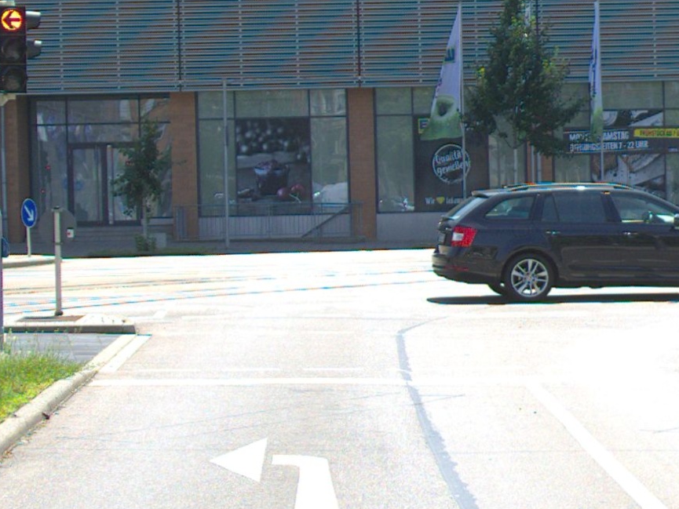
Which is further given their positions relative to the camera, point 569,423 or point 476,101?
point 476,101

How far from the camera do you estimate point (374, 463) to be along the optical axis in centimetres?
1554

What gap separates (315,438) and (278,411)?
2035 millimetres

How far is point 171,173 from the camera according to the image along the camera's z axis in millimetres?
72545

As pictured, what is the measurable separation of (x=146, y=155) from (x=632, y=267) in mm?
39013

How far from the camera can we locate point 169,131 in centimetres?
7173

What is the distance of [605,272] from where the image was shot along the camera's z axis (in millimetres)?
33674

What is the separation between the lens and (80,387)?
66.2 ft

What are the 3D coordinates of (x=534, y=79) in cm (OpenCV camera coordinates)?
(521, -465, 7175)

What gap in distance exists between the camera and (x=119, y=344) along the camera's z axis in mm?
26357

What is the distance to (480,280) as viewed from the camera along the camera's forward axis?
1328 inches

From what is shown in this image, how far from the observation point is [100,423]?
59.7ft

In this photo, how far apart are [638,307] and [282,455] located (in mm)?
17028

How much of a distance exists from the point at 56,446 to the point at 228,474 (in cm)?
184

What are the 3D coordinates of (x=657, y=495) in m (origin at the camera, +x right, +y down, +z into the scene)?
(1.65, 1.25, 13.94)

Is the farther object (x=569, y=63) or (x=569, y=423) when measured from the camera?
(x=569, y=63)

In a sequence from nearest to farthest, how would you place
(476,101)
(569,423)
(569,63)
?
(569,423) → (569,63) → (476,101)

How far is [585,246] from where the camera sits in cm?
3366

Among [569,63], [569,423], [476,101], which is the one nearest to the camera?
[569,423]

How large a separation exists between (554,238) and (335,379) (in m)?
11.9

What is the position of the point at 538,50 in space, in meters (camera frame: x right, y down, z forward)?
(5.33, -5.42, 71.76)

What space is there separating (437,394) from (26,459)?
18.9 ft
